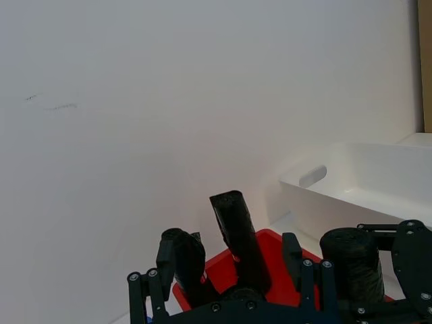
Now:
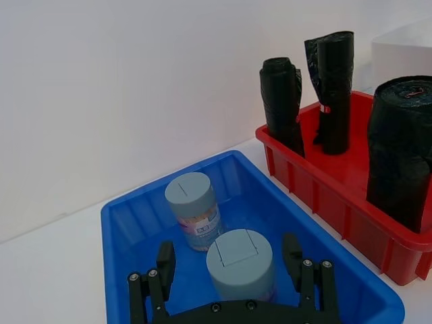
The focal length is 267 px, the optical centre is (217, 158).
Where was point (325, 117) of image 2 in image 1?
[237, 264]
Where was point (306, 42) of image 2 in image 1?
[210, 198]
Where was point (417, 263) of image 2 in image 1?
out of view
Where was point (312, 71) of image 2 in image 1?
[219, 223]
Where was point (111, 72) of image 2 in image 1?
[33, 249]
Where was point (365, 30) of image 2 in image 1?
[277, 164]
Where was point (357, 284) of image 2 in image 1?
out of view
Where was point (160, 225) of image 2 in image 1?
out of view
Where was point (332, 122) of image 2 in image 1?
[245, 269]
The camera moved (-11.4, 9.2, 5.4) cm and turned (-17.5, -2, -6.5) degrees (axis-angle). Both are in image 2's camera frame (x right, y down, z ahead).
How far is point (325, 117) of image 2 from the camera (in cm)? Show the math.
In image 1: (237, 264)
Lens distortion: small
With the camera's turn undone = (237, 264) rotated by (17.5, 2, 6.5) degrees = (238, 180)
Shift in x = 238 - 325 = -87 px
Pixels from centre = 238 - 217 = 21 px
Depth = (focal length · move right - pixels from centre · move ahead) / shift = (267 · (-11.4) - 21 · 5.4) / (-87) = (-3043.8 - 113.4) / (-87) = -3157.2 / (-87) = 36.3 cm
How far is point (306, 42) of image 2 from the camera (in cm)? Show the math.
In image 1: (210, 198)
Lens distortion: small
With the camera's turn undone = (210, 198) rotated by (17.5, 2, 6.5) degrees = (220, 115)
Shift in x = 220 - 306 = -86 px
Pixels from centre = 220 - 217 = 3 px
Depth = (focal length · move right - pixels from centre · move ahead) / shift = (267 · (-11.4) - 3 · 5.4) / (-86) = (-3043.8 - 16.2) / (-86) = -3060 / (-86) = 35.6 cm
